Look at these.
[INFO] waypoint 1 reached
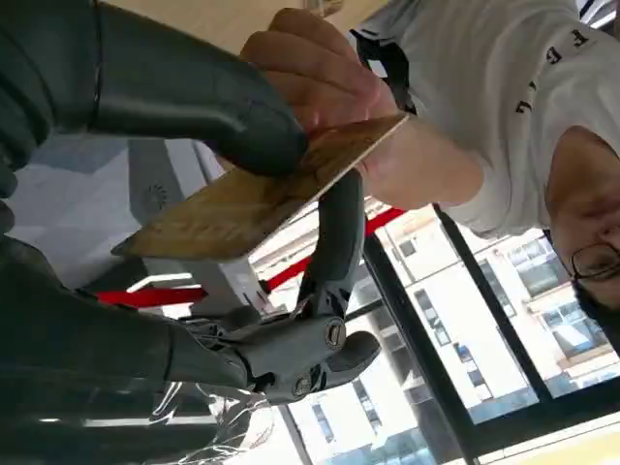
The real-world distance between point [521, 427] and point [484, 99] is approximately 261.7cm.
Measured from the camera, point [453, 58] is 80.4cm away.
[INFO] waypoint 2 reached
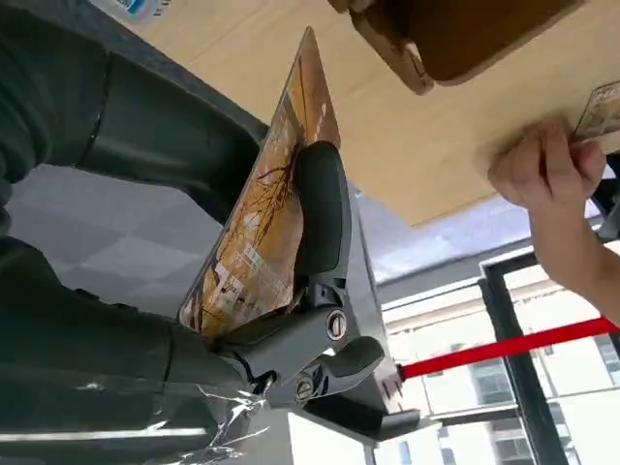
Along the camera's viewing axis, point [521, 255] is 303.0cm out.
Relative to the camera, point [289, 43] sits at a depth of 26.1cm.
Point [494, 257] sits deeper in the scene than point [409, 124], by 258.3cm.
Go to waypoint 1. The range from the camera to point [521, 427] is 265.6cm.
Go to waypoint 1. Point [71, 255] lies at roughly 244.0cm from the camera.
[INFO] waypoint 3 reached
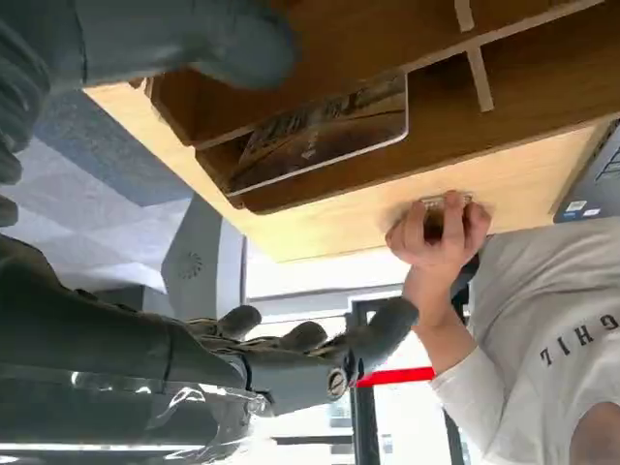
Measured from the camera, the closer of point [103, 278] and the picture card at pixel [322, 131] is the picture card at pixel [322, 131].
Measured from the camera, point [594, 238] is 77.9cm away.
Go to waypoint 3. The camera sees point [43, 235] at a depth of 209.1cm.
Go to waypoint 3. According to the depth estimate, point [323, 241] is 56.0cm from the camera.
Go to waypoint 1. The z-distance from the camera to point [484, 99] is 76.4cm.
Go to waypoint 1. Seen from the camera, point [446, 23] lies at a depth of 80.0cm.
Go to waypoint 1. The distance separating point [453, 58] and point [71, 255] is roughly 239.8cm.
